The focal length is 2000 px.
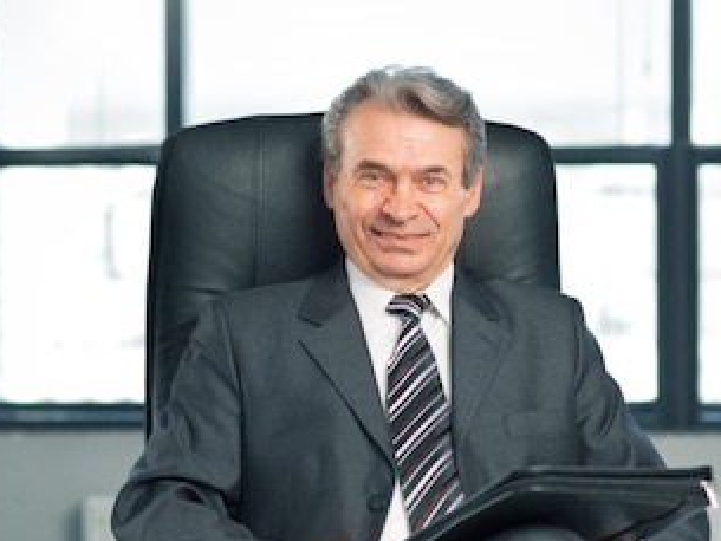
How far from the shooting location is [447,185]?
265 centimetres

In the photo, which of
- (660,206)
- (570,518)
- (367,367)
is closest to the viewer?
(570,518)

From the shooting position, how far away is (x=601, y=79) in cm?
443

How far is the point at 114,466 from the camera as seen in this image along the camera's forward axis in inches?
172

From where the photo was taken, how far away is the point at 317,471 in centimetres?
252

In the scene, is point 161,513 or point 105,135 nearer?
point 161,513

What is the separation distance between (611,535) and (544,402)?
1.30 feet

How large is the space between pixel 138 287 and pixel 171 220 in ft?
5.88

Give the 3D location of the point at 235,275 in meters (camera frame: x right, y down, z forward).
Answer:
(-0.17, 0.01, 2.71)

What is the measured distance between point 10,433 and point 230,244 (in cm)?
183

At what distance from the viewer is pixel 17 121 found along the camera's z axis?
177 inches

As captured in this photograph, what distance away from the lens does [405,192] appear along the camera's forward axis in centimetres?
263

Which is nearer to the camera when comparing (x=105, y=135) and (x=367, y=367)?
(x=367, y=367)

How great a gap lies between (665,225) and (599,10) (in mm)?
498

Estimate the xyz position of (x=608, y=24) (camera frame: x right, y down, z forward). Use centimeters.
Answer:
(55, -54, 443)

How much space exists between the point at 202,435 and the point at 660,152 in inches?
82.2

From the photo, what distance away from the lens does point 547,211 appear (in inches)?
110

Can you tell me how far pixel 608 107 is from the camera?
4.42 meters

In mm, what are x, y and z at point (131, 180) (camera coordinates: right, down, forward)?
(-510, -199, 4459)

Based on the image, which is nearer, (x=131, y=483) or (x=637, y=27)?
(x=131, y=483)

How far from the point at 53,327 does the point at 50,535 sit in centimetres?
46

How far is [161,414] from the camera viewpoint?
8.67 feet

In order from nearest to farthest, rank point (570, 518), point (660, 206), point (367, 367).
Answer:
point (570, 518)
point (367, 367)
point (660, 206)
